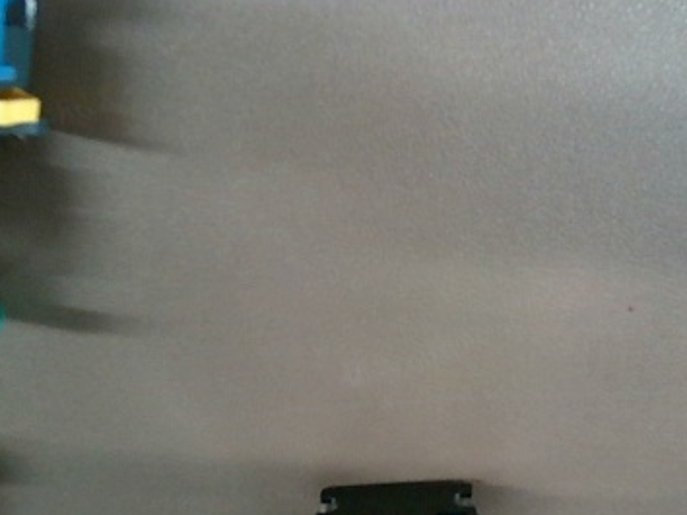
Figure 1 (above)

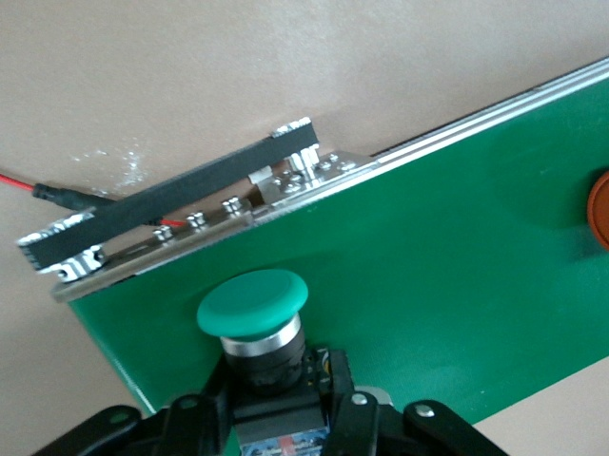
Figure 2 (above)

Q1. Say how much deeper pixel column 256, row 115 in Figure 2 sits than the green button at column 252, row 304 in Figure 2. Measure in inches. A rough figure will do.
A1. 3

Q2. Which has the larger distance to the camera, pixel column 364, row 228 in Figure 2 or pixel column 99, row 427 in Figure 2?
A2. pixel column 364, row 228 in Figure 2

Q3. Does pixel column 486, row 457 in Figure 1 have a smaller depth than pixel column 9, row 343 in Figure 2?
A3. yes

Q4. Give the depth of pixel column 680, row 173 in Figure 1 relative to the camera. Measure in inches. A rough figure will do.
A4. 5

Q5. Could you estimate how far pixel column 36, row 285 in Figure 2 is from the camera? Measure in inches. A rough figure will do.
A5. 8

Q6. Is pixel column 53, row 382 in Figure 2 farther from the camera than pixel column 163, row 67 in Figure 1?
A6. yes

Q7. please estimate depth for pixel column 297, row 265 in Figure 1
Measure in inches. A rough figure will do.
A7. 6

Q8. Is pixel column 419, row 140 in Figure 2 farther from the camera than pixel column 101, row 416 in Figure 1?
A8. yes

